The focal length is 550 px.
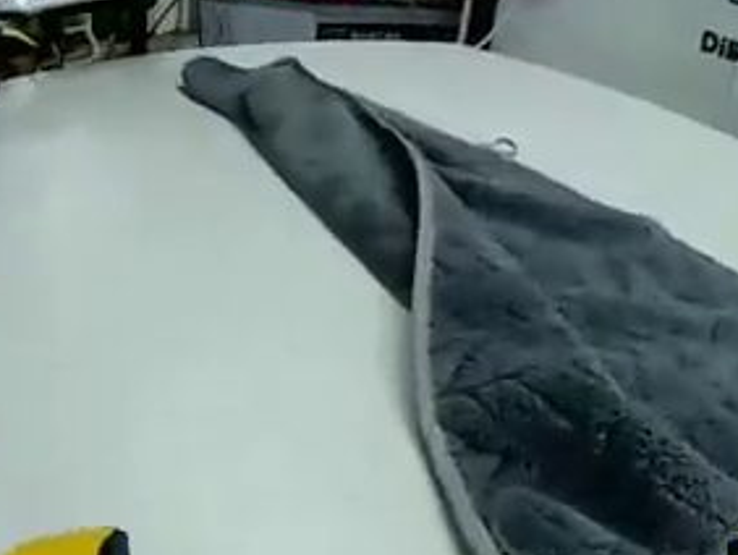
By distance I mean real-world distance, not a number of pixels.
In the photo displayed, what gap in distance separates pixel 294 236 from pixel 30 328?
6.47 inches

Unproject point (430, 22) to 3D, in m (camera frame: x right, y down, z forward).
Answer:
(0.292, -1.319, 2.608)

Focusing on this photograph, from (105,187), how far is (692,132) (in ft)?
2.826

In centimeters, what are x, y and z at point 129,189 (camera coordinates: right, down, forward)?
(-17.6, -6.3, 37.1)

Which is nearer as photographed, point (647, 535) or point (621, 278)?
point (647, 535)

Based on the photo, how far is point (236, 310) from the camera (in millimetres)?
261

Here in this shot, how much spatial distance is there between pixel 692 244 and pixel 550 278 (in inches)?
7.22

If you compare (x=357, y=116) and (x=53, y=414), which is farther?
(x=357, y=116)

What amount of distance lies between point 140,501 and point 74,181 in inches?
11.90

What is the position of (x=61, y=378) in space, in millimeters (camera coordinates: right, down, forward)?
(-133, 43, 208)

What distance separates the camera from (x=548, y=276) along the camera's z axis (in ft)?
0.948

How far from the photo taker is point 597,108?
801mm

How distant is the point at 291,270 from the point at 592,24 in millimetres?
2732

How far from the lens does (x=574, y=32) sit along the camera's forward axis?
8.163 ft

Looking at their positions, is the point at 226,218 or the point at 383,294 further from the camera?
the point at 226,218

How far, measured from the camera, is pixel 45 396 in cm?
19.7

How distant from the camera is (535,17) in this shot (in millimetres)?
2590

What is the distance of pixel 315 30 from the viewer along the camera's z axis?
2.304 meters

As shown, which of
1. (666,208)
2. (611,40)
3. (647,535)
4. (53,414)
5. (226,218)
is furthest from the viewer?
(611,40)

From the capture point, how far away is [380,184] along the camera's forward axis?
0.359m

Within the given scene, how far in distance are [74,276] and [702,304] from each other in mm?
358

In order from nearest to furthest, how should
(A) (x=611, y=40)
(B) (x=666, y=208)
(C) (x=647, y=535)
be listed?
(C) (x=647, y=535) < (B) (x=666, y=208) < (A) (x=611, y=40)

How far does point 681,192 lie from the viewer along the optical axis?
489 mm
